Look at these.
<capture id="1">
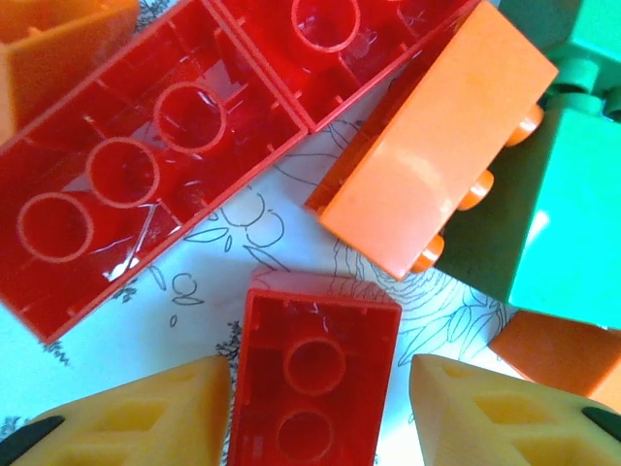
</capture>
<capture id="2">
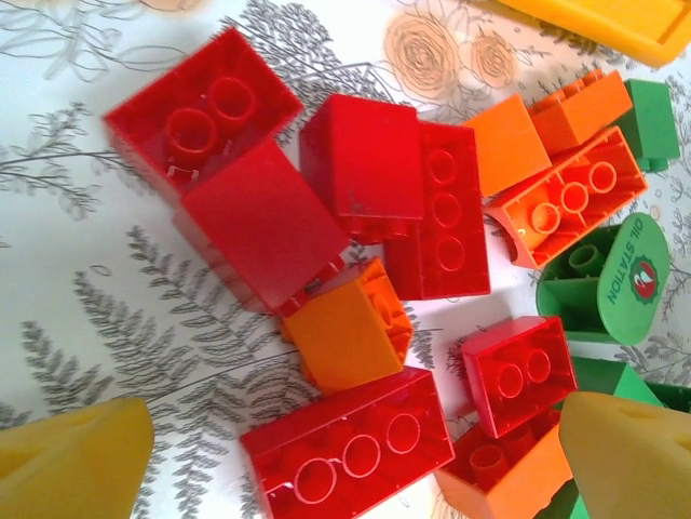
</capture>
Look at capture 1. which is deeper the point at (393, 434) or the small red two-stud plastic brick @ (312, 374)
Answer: point at (393, 434)
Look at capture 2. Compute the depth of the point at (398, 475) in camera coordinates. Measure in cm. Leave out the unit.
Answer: 13.3
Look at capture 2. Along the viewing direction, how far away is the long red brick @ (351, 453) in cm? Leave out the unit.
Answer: 13.1
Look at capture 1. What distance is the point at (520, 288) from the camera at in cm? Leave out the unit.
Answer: 7.2
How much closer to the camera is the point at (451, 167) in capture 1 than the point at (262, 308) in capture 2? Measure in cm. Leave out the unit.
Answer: 5.4
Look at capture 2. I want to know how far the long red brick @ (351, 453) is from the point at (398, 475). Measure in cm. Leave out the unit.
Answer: 1.7
